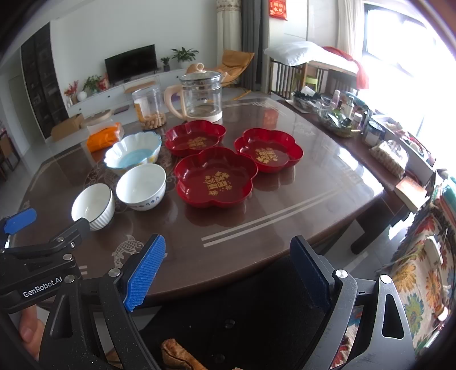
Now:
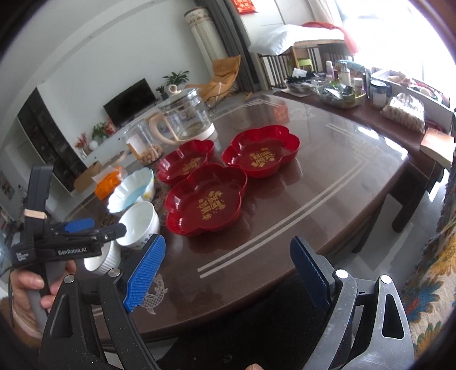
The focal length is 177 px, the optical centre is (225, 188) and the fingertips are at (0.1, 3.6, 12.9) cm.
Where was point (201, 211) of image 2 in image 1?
[207, 186]
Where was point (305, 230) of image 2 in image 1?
[287, 227]
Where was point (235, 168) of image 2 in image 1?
[247, 157]
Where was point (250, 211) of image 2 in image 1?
[248, 198]
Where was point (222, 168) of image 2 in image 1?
[234, 154]
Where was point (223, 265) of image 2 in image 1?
[223, 239]
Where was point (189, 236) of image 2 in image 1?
[194, 206]
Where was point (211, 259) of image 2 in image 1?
[212, 231]
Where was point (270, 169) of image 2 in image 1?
[275, 167]
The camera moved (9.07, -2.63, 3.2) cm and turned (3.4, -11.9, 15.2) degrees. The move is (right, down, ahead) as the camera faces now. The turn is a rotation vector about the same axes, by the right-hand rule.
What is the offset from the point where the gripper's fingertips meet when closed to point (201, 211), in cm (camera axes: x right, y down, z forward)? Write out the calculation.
In image 1: (207, 186)
Lens distortion: small
Without the rotation = (207, 186) rotated by (-3.4, 11.9, -15.2) degrees = (245, 196)
Parallax in x = 245 - 201 = 44 px
Pixels from centre = 245 - 225 = 20 px
Depth = (focal length * move right - pixels from centre * move ahead) / parallax = (177 * 9.07 - 20 * 3.2) / 44 = (1605.39 - 64) / 44 = 1541.39 / 44 = 35.0 cm
Right of the camera ≈ -4.9 cm
Down from the camera ≈ 4.7 cm
From the fingertips = (right, down, depth) - fingertips = (-4.9, 4.7, 35.0) - (0.1, 3.6, 12.9) = (-5.0, 1.1, 22.1) cm
Between the fingers? no
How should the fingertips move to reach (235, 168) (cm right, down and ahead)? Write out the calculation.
In image 1: (247, 157)
Lens distortion: small
Without the rotation = (247, 157) rotated by (-3.4, 11.9, -15.2) degrees = (277, 157)
Parallax in x = 277 - 235 = 42 px
Pixels from centre = 277 - 225 = 52 px
Depth = (focal length * move right - pixels from centre * move ahead) / parallax = (177 * 9.07 - 52 * 3.2) / 42 = (1605.39 - 166.4) / 42 = 1438.99 / 42 = 34.3 cm
Right of the camera = (x - centre x) * depth / focal length = (235 - 225) * 34.3 / 177 = 1.9 cm
Down from the camera = (y - centre y) * depth / focal length = (168 - 188) * 34.3 / 177 = -3.9 cm
From the fingertips = (right, down, depth) - fingertips = (1.9, -3.9, 34.3) - (0.1, 3.6, 12.9) = (1.8, -7.5, 21.4) cm
Between the fingers? no
